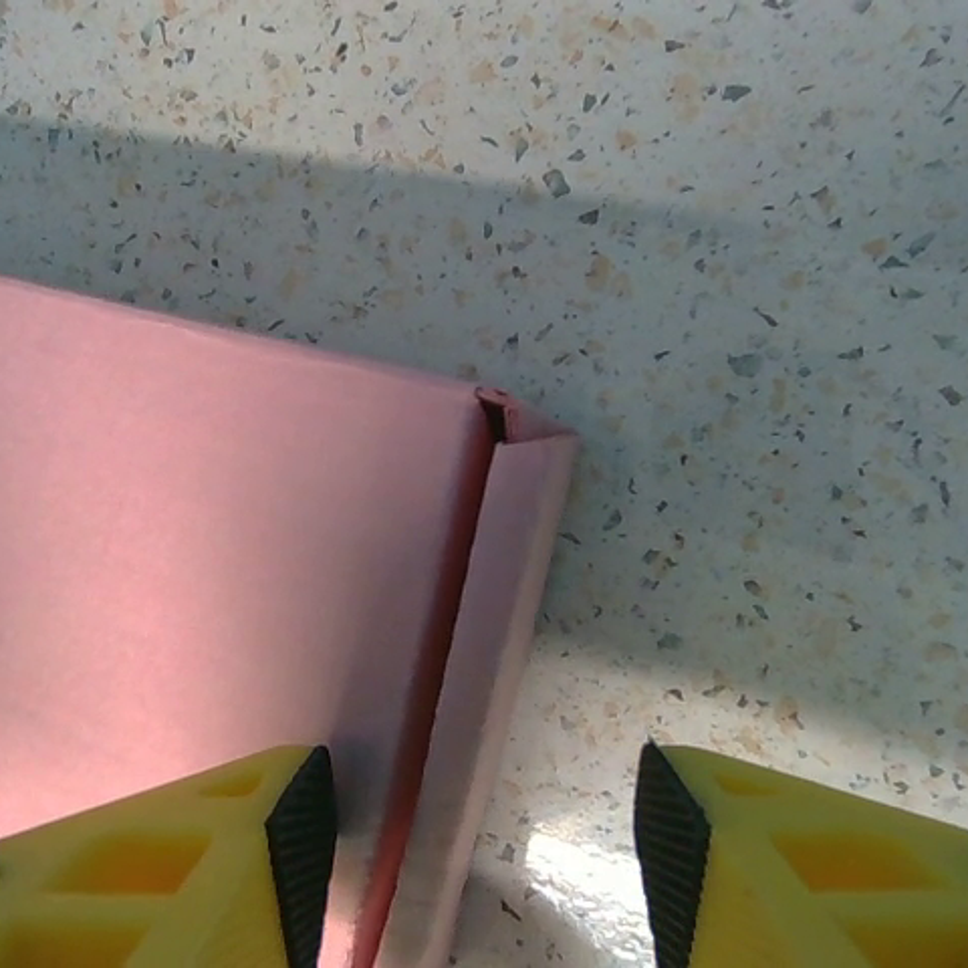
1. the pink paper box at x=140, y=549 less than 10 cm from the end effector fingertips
yep
